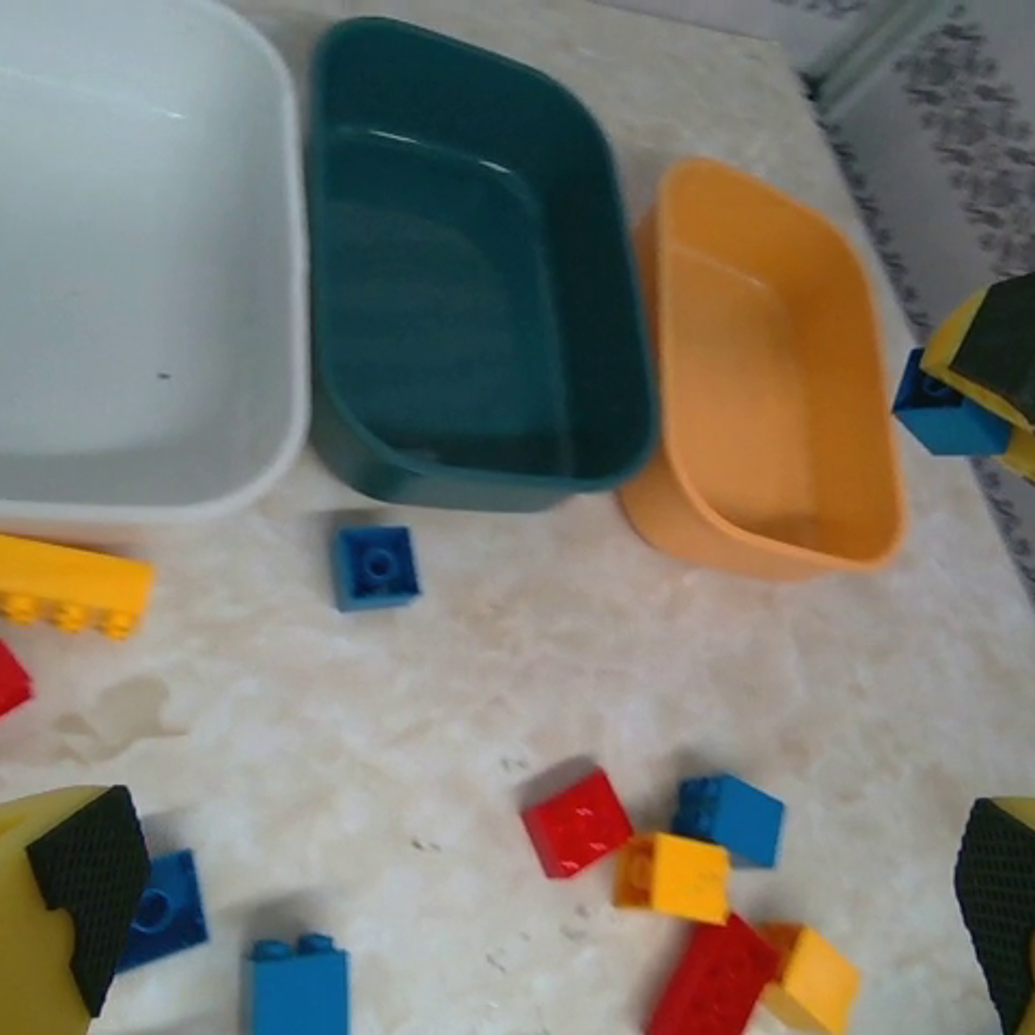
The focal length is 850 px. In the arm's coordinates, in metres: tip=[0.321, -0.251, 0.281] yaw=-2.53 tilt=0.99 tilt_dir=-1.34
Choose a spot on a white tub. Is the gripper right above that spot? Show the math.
White tub: at (63, 238)
Going straight down, the gripper lands at: (192, 885)
Offset right in the picture ≈ -0.096 m
Offset up in the picture ≈ 0.254 m
Picture right, in the arm's axes = (cos(yaw), sin(yaw)) = (cos(-2.53), sin(-2.53)) = (-0.819, -0.574)
Picture up, in the arm's axes = (-sin(yaw), cos(yaw)) = (0.574, -0.819)
Move = offset right × picture right + offset up × picture up = -0.096 × (-0.819, -0.574) + 0.254 × (0.574, -0.819) = (0.224, -0.153) m
Goal = tip + move = (0.321, -0.251) + (0.224, -0.153) = (0.545, -0.404) m
Length of the move = √(0.224² + (-0.153)²) = 0.271 m
Lined up (within 0.02 m)? 0.271 ≥ 0.02, so no
